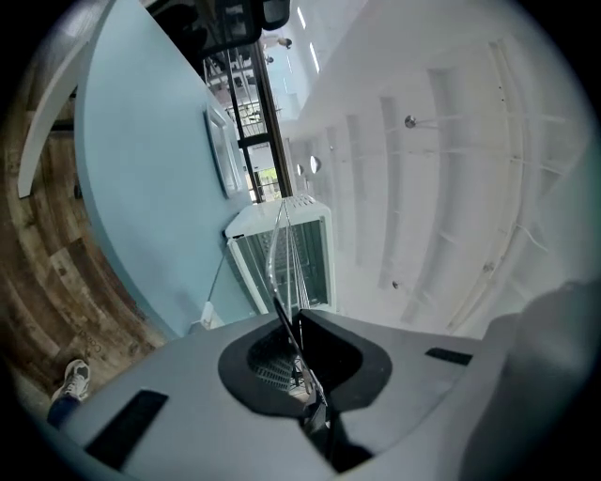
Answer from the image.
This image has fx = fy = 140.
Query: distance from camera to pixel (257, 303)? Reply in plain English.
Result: Depth: 40.7 centimeters.
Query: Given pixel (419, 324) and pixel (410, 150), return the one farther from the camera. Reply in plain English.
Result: Pixel (419, 324), by depth.
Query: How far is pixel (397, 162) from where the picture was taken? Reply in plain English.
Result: Pixel (397, 162) sits about 268.2 centimeters away.
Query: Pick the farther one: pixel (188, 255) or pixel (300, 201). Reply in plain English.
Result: My answer is pixel (300, 201).
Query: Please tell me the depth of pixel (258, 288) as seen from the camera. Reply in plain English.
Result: Approximately 47.1 centimeters.
